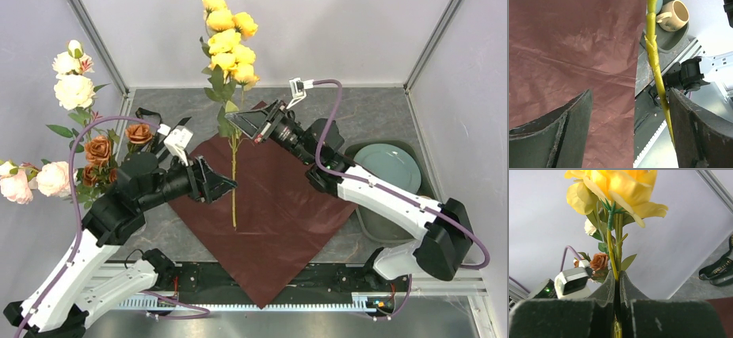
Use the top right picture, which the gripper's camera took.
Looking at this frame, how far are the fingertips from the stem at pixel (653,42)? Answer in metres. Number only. 0.047
